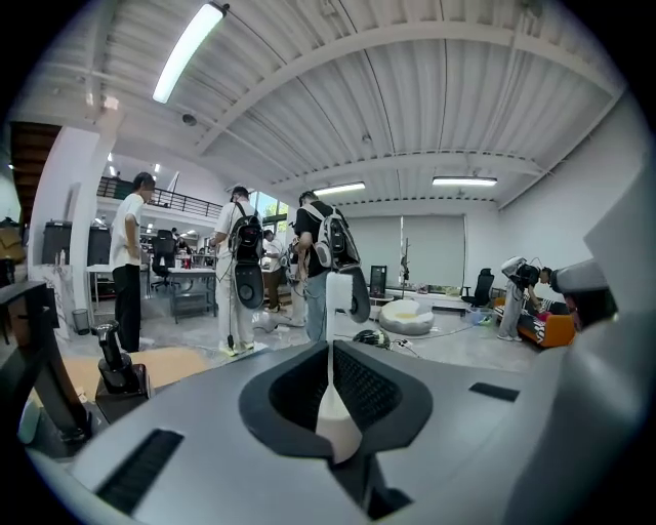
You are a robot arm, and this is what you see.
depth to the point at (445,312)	312 centimeters
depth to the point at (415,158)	202 centimeters
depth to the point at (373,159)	234 centimeters
